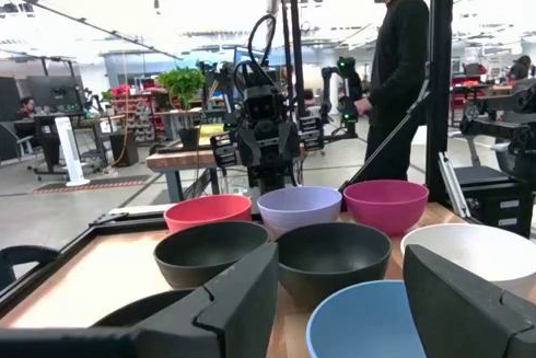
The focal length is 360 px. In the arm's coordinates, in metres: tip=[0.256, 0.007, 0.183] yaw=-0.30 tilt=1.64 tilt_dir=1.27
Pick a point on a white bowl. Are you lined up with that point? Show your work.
White bowl: pixel (496, 253)
Going straight down, the gripper lands: below the image
Gap right in the image ~ 0.206 m
Gap up in the image ~ 0.310 m
Image right, in the arm's axes = (cos(yaw), sin(yaw)) = (cos(-0.30), sin(-0.30)) = (0.955, -0.296)
Image up, in the arm's axes = (-sin(yaw), cos(yaw)) = (0.296, 0.955)
Move = gap right * image right + gap up * image up = 0.206 * (0.955, -0.296) + 0.310 * (0.296, 0.955) = (0.288, 0.235) m
Target = tip + move = (0.256, 0.007) + (0.288, 0.235) = (0.544, 0.242) m
Length of the move = sqrt(0.288**2 + 0.235**2) = 0.372 m
Lined up (within 0.02 m)? 0.372 >= 0.02, so no
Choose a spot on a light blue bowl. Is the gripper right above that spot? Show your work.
Light blue bowl: pixel (362, 339)
Going straight down, the gripper lands: below the image
Gap right in the image ~ 0.022 m
Gap up in the image ~ 0.183 m
Image right, in the arm's axes = (cos(yaw), sin(yaw)) = (cos(-0.30), sin(-0.30)) = (0.955, -0.296)
Image up, in the arm's axes = (-sin(yaw), cos(yaw)) = (0.296, 0.955)
Move = gap right * image right + gap up * image up = 0.022 * (0.955, -0.296) + 0.183 * (0.296, 0.955) = (0.075, 0.168) m
Target = tip + move = (0.256, 0.007) + (0.075, 0.168) = (0.331, 0.175) m
Length of the move = sqrt(0.075**2 + 0.168**2) = 0.184 m
Lined up (within 0.02 m)? 0.184 >= 0.02, so no
